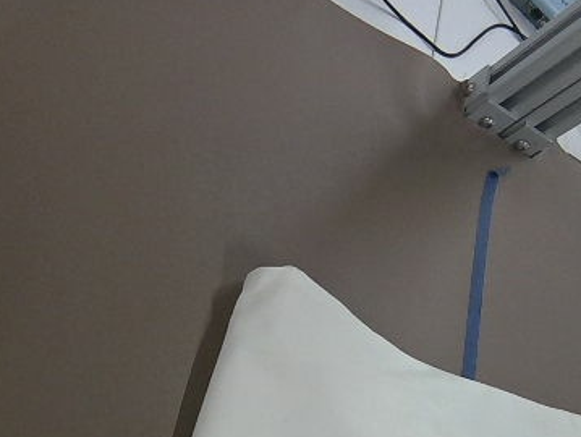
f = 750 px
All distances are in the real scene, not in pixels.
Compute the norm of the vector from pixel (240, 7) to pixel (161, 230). 0.160 meters
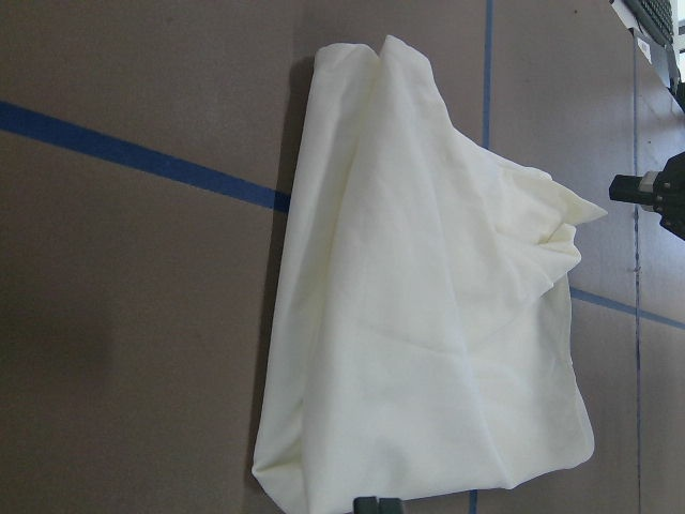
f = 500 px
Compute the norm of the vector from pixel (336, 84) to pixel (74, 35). 0.126 meters
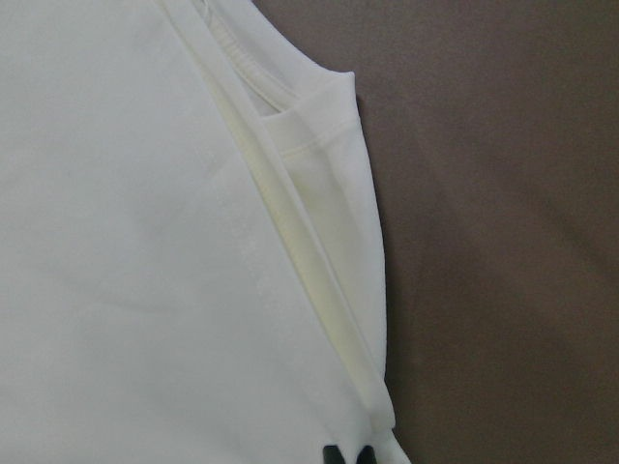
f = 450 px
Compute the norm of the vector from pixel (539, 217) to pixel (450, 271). 0.042 meters
